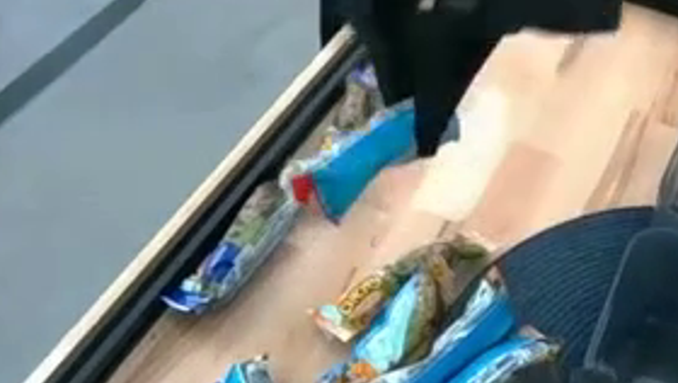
Prompt: Compare the depth of the point at <318, 90> and the frame rail at <124, 338>. Which is farther?
Response: The point at <318, 90> is farther.

Prompt: Could you work out the distance between the frame rail at <124, 338> and the table at <463, 185>? No need to be exact.
Response: That's roughly 0.25 m.

Prompt: What's the depth to the table at <463, 185>? No need to be exact.
Response: Its depth is about 0.58 m.

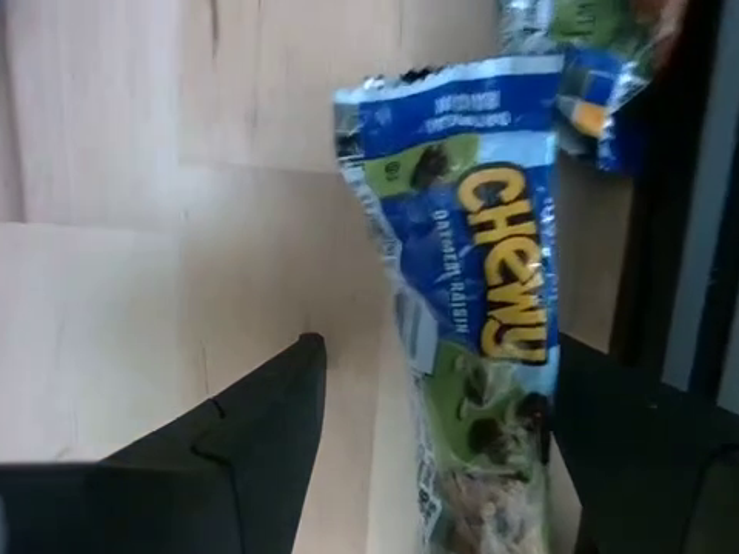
Prompt: Compare the depth of the blue-and-green foil-wrapped Chewy granola bar at <481, 323> and the point at <354, 474>. Which is farther?
Response: The point at <354, 474> is farther.

Prompt: Could you work out the distance between the blue-and-green foil-wrapped Chewy granola bar at <481, 323> and the point at <504, 131>? No need to be exact.
Response: That's roughly 0.03 m.

Prompt: What's the depth to the point at <150, 268>? No need to be exact.
Response: Its depth is about 0.11 m.

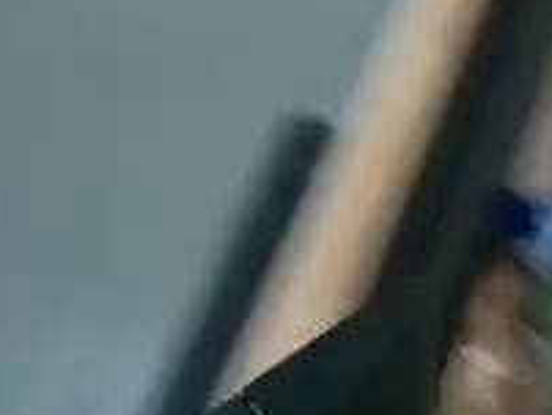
Prompt: Compare the depth of the point at <34, 265> and the point at <468, 199>. Which is farther?
Response: The point at <34, 265> is farther.

Prompt: Could you work out the distance between the point at <418, 50> and the point at <468, 199>? No need to be exact.
Response: That's roughly 0.04 m.

Prompt: What's the depth to the point at <418, 50>? No need to be exact.
Response: Its depth is about 0.20 m.

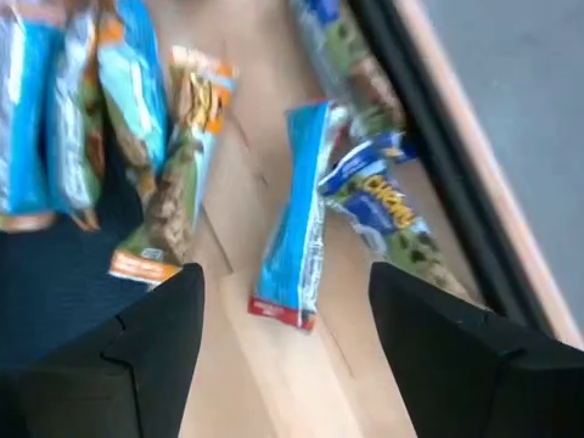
Prompt: Could you work out the distance between the orange-ended bar at <169, 183> and the point at <335, 159>? No need to be exact.
Response: That's roughly 0.09 m.

Prompt: What's the depth to the orange-ended bar at <169, 183>? No need to be exact.
Response: Its depth is about 0.20 m.

